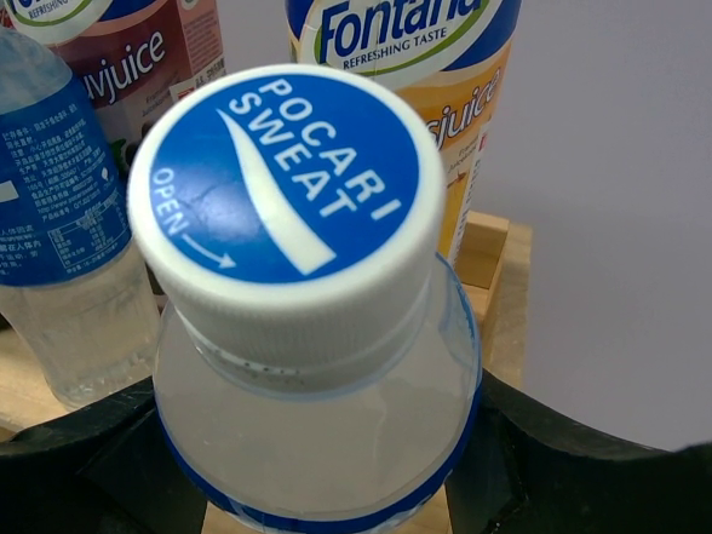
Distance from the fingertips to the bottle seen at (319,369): 0.084 m.
